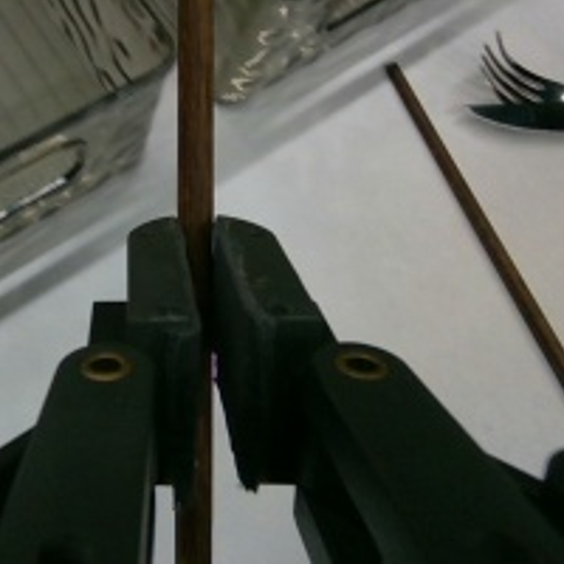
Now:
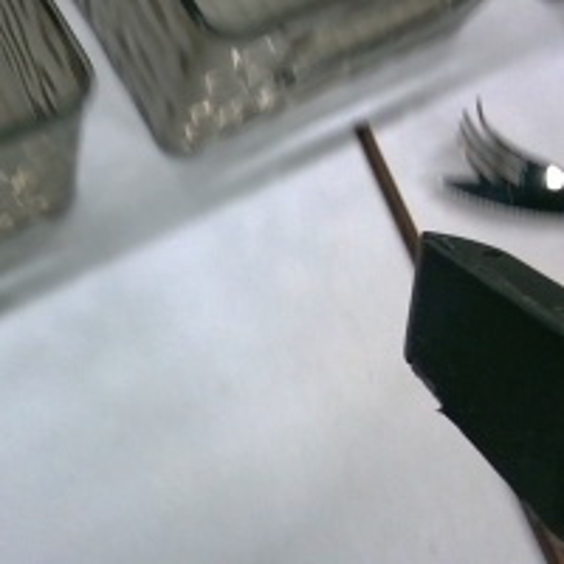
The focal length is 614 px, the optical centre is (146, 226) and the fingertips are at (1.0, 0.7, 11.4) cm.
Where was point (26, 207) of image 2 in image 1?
[110, 165]
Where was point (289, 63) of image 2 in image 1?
[331, 14]
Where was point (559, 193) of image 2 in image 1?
out of view
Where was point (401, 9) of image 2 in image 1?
out of view
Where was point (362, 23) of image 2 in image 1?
out of view
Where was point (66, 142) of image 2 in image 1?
[149, 104]
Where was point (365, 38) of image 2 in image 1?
out of view
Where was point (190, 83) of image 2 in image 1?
[245, 41]
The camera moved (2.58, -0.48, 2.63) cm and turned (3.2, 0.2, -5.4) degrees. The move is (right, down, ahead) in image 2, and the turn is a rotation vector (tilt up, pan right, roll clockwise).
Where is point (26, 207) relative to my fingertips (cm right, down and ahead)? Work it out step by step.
Match in image 1: (110, 165)
Lens distortion: small
Corrected for the turn = (110, 165) rotated by (-3.2, -0.2, 5.4) degrees = (112, 196)
Parallax in x = 112 - 26 = 86 px
Pixels from centre = 112 - 146 = -34 px
Depth = (focal length · move right - pixels from centre · move ahead) / parallax = (614 · 2.58 - (-34) · 2.63) / 86 = (1584.12 - (-89.42)) / 86 = 1673.54 / 86 = 19.5 cm
Right of the camera = (x - centre x) · depth / focal length = (26 - 146) · 19.5 / 614 = -3.8 cm
Down from the camera = (y - centre y) · depth / focal length = (207 - 226) · 19.5 / 614 = -0.6 cm
Offset = (right, down, depth) - fingertips = (-3.8, -0.6, 19.5) - (1.0, 0.7, 11.4) = (-4.8, -1.3, 8.1) cm
Would the fingertips close on that exact spot? no
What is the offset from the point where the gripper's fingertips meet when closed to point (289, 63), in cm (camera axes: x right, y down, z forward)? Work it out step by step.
Match in image 1: (331, 14)
Lens distortion: small
Corrected for the turn = (331, 14) rotated by (-3.2, -0.2, 5.4) degrees = (343, 70)
Parallax in x = 343 - 289 = 54 px
Pixels from centre = 343 - 146 = 197 px
Depth = (focal length · move right - pixels from centre · move ahead) / parallax = (614 · 2.58 - 197 · 2.63) / 54 = (1584.12 - 518.11) / 54 = 1066.01 / 54 = 19.7 cm
Right of the camera = (x - centre x) · depth / focal length = (289 - 146) · 19.7 / 614 = 4.6 cm
Down from the camera = (y - centre y) · depth / focal length = (63 - 226) · 19.7 / 614 = -5.2 cm
Offset = (right, down, depth) - fingertips = (4.6, -5.2, 19.7) - (1.0, 0.7, 11.4) = (3.6, -5.9, 8.3) cm
Would the fingertips close on that exact spot? no
